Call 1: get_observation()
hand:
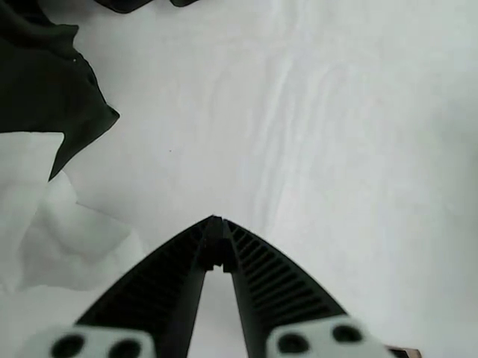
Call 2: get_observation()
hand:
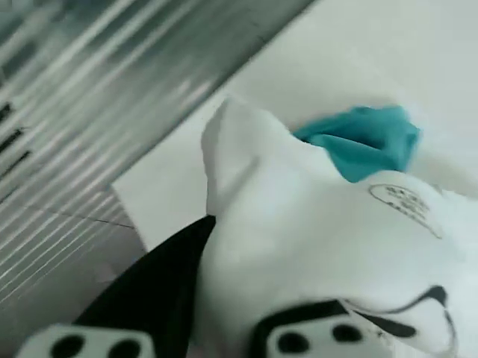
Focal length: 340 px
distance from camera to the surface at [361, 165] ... 10.7 inches.
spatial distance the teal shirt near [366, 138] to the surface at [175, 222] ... 7.7 inches.
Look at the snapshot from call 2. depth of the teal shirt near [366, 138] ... 10.8 inches.
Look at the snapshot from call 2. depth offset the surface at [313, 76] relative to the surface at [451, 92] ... 1.8 inches.
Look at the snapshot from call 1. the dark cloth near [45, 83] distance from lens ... 6.1 inches.
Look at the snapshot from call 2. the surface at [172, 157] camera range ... 14.3 inches.
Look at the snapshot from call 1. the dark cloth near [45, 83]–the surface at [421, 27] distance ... 7.4 inches.
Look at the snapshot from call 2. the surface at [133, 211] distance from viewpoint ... 14.3 inches.
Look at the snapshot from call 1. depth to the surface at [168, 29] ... 7.0 inches.
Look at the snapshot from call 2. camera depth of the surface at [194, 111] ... 14.7 inches.
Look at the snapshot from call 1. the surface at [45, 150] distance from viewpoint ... 7.1 inches.
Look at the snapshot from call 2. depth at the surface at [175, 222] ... 13.5 inches.
